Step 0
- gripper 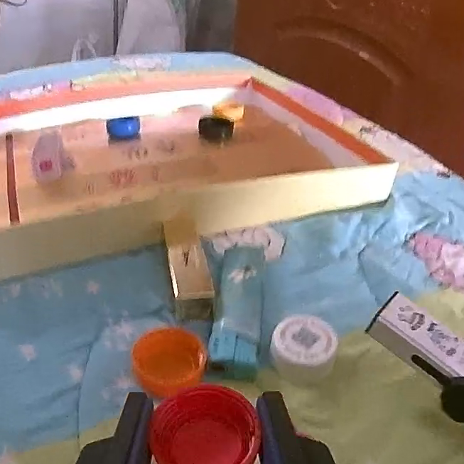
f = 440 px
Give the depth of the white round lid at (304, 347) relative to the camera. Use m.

0.182m

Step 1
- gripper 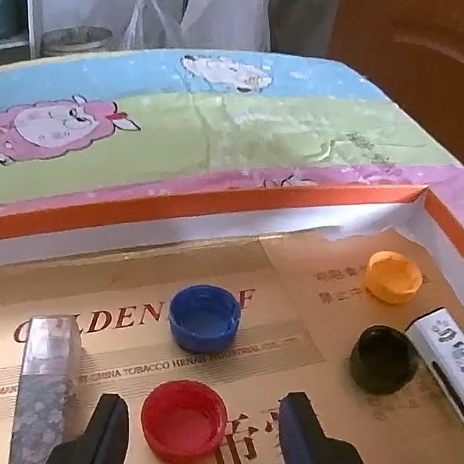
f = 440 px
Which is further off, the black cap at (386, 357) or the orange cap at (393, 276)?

the orange cap

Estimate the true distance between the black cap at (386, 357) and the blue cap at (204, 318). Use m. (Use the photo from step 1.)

0.081m

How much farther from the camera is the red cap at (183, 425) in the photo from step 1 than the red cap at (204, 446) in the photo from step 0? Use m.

0.040m

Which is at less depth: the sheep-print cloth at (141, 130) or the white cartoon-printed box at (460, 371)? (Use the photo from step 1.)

the white cartoon-printed box

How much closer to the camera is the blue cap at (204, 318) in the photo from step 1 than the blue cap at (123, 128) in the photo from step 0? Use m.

0.161m

